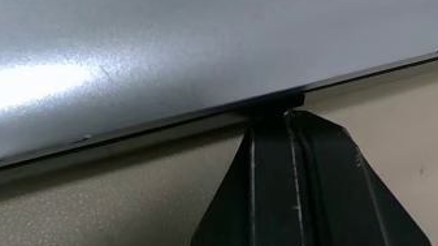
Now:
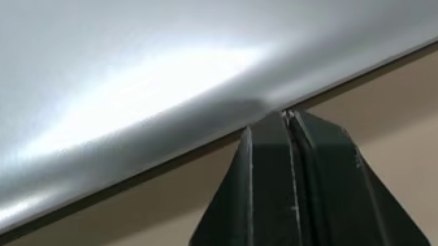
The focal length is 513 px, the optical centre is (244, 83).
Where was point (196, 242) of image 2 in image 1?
on the gripper
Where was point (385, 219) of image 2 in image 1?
on the gripper
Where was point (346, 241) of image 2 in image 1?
on the gripper
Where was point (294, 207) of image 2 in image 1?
on the gripper
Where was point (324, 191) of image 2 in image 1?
on the gripper
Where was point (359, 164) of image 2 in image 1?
on the gripper
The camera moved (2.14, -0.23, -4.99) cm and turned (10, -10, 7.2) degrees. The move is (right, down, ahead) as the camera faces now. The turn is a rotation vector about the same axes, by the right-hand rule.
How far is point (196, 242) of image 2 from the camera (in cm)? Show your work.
In image 1: it moves with the camera, so can't triangulate
Estimated depth: about 6.7 cm
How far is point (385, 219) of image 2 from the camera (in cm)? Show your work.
In image 1: it moves with the camera, so can't triangulate
Estimated depth: about 6.7 cm
